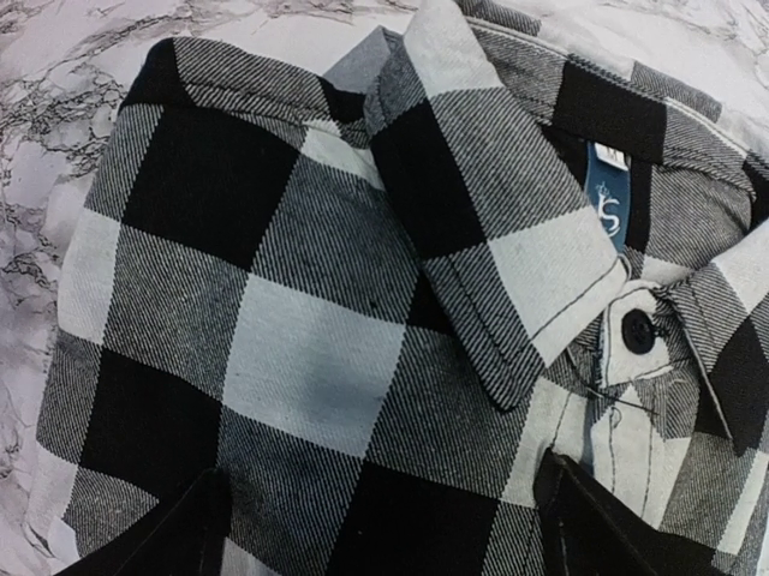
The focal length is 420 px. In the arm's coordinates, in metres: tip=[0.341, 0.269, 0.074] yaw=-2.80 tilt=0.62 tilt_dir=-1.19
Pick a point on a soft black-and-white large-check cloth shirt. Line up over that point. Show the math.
Soft black-and-white large-check cloth shirt: at (351, 300)
Going straight down, the gripper lands at: (379, 494)
Error right in the picture ≈ -0.005 m
Error up in the picture ≈ 0.048 m
Picture right, in the arm's axes = (cos(yaw), sin(yaw)) = (cos(-2.80), sin(-2.80)) = (-0.942, -0.335)
Picture up, in the arm's axes = (-sin(yaw), cos(yaw)) = (0.335, -0.942)
Move = error right × picture right + error up × picture up = -0.005 × (-0.942, -0.335) + 0.048 × (0.335, -0.942) = (0.021, -0.044) m
Target = tip + move = (0.341, 0.269) + (0.021, -0.044) = (0.362, 0.225) m
Length of the move = √(0.021² + (-0.044)²) = 0.049 m
Already lined up (within 0.02 m)? 0.049 ≥ 0.02, so no
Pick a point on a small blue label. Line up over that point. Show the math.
Small blue label: at (607, 185)
Going straight down, the gripper lands at: (379, 494)
Error right in the picture ≈ 0.068 m
Error up in the picture ≈ 0.080 m
Picture right, in the arm's axes = (cos(yaw), sin(yaw)) = (cos(-2.80), sin(-2.80)) = (-0.942, -0.335)
Picture up, in the arm's axes = (-sin(yaw), cos(yaw)) = (0.335, -0.942)
Move = error right × picture right + error up × picture up = 0.068 × (-0.942, -0.335) + 0.080 × (0.335, -0.942) = (-0.037, -0.098) m
Target = tip + move = (0.341, 0.269) + (-0.037, -0.098) = (0.304, 0.171) m
Length of the move = √((-0.037)² + (-0.098)²) = 0.105 m
Already lined up (within 0.02 m)? 0.105 ≥ 0.02, so no
